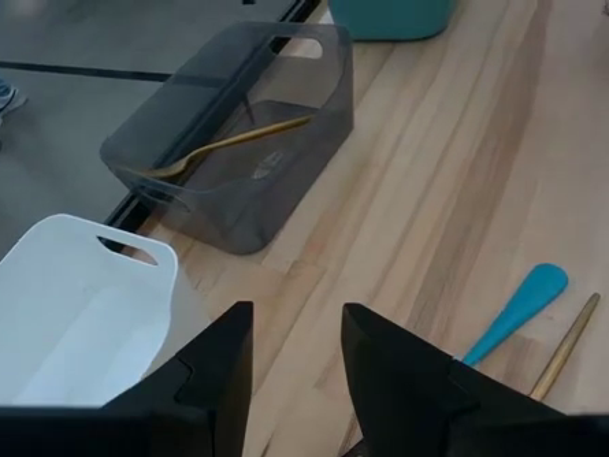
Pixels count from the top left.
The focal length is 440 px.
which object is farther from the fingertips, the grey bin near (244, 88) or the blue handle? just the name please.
the grey bin

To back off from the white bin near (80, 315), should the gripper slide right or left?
right

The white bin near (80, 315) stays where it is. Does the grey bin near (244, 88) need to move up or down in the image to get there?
down

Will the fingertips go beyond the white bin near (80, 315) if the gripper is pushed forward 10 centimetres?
no

